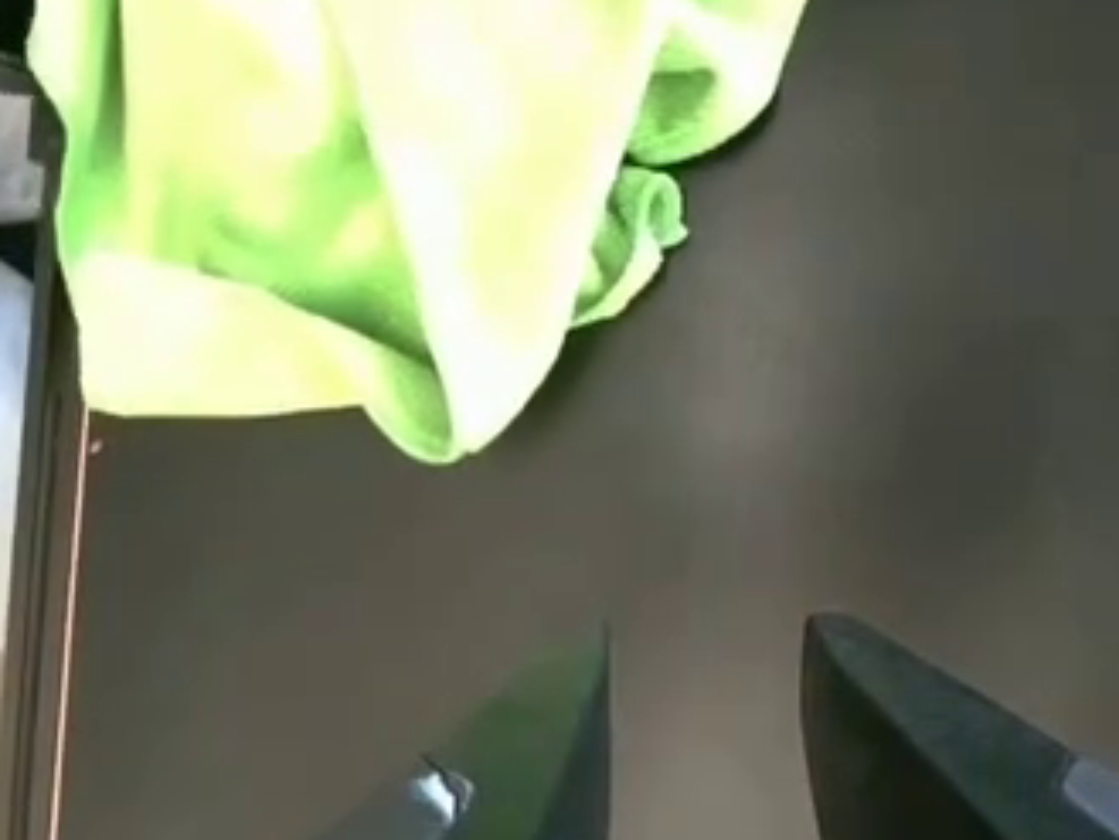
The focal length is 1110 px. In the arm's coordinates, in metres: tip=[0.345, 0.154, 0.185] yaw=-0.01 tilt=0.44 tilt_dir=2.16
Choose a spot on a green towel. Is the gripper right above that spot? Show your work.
Green towel: pixel (396, 117)
Spot straight below the gripper: (855, 565)
Error right in the picture: about -0.096 m
Error up in the picture: about 0.102 m
Picture right, in the arm's axes = (cos(yaw), sin(yaw)) = (cos(-0.01), sin(-0.01)) = (1.000, -0.010)
Picture up, in the arm's axes = (-sin(yaw), cos(yaw)) = (0.010, 1.000)
Move = error right * picture right + error up * picture up = -0.096 * (1.000, -0.010) + 0.102 * (0.010, 1.000) = (-0.095, 0.103) m
New position = tip + move = (0.345, 0.154) + (-0.095, 0.103) = (0.250, 0.257) m
Length of the move = sqrt((-0.095)^2 + 0.103^2) = 0.140 m
Lined up (within 0.02 m)? 0.140 >= 0.02, so no
